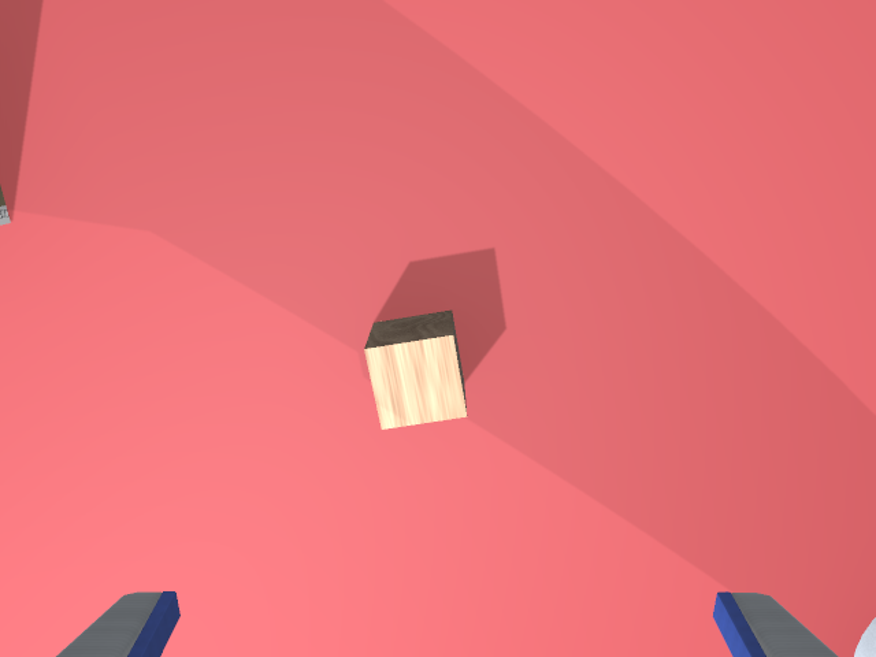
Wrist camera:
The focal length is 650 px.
Robot hand: nearer to the block at (416, 370) or to the spot at pixel (179, 304)?
The block at (416, 370).
Is the spot at pixel (526, 583) less than 40 centimetres from the gripper's fingertips?
Yes.
Test item: indicate whether the spot at pixel (34, 408) is located left or right of the gripper.
Left.
Give the along-axis distance from the fingertip plane to the spot at pixel (34, 408).
13.9 centimetres.
